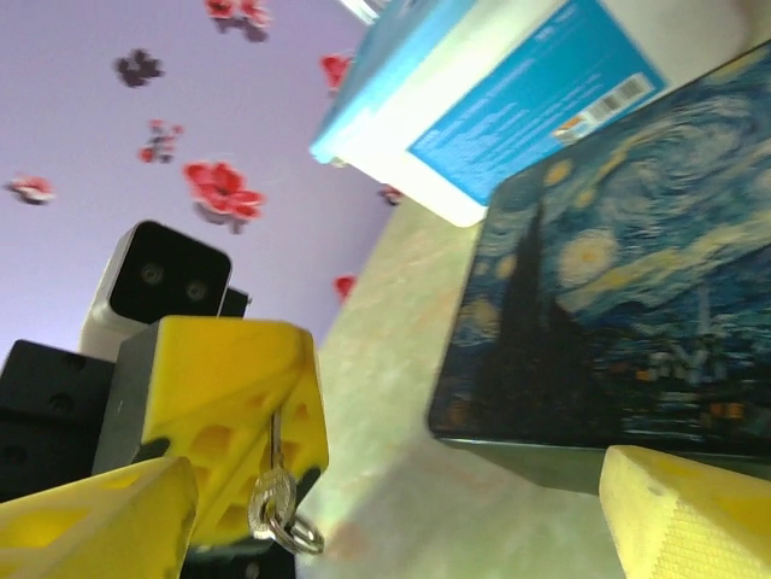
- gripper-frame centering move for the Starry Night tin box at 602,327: Right 85 mm and down 21 mm
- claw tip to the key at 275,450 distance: 36 mm
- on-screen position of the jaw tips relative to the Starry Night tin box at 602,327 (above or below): Below
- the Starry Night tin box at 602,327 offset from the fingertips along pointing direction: 98 mm
